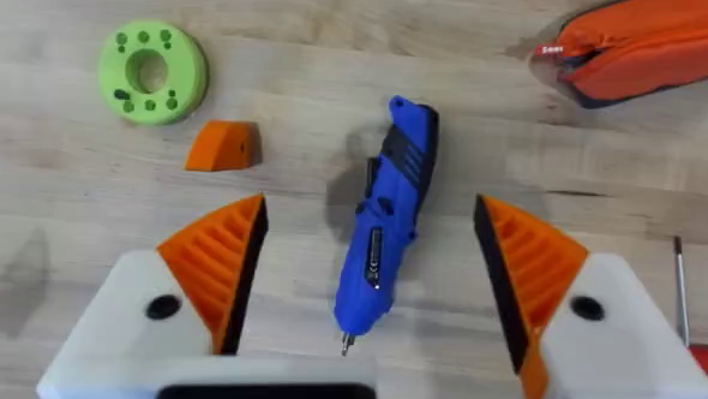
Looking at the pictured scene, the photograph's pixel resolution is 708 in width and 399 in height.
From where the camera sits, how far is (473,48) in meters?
0.375

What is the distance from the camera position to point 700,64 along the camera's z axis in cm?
29.9

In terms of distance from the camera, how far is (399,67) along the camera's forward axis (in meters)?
0.381

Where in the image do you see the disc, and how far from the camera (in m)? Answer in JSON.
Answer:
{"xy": [153, 72], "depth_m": 0.393}

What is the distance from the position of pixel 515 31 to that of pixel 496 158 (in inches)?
4.32

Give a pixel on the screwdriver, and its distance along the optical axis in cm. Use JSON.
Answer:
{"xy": [383, 226], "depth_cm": 35.6}

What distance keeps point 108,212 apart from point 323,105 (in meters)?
0.221

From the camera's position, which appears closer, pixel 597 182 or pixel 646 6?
pixel 646 6

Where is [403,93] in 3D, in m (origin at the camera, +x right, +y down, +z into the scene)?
(0.044, -0.094, 0.384)

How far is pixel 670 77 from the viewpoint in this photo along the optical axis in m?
0.316

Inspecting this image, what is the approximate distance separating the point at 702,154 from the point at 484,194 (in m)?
0.193

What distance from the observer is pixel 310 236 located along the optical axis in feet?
1.322

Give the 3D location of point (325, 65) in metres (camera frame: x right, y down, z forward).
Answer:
(-0.025, -0.118, 0.385)

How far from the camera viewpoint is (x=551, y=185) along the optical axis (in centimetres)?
38.4

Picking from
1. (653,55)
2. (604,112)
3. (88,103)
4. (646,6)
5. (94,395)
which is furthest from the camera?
(88,103)

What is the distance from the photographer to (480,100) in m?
0.380

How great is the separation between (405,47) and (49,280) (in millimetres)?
392

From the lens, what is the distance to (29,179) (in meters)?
0.413

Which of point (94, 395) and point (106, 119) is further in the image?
point (106, 119)
